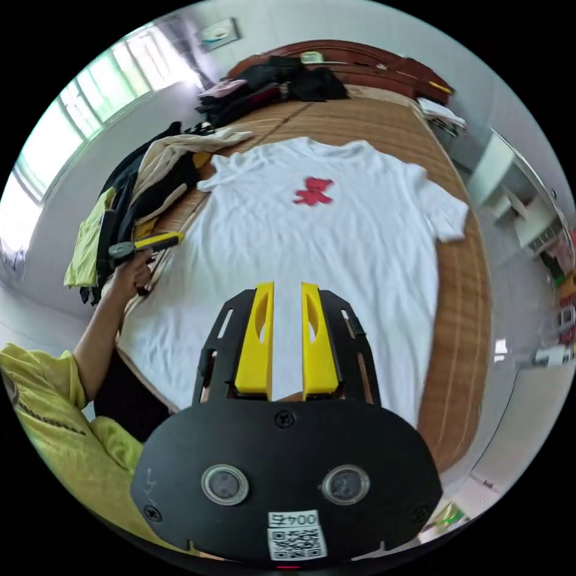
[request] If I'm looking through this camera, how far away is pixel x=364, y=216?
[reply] Somewhere near 29.2 centimeters.
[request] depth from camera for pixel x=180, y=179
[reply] The camera is 40.9 centimeters from pixel x=180, y=179.
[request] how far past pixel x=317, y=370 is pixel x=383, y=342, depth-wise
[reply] Estimated 14.6 centimeters.
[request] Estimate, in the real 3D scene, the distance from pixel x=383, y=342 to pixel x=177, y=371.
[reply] About 33.3 centimeters.
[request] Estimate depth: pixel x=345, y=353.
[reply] It's roughly 7.1 centimeters from the lens.
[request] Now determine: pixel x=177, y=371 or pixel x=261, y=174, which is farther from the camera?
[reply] Pixel x=261, y=174 is the farther one.
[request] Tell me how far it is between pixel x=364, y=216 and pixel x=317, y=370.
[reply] Roughly 32.2 centimeters in a straight line.
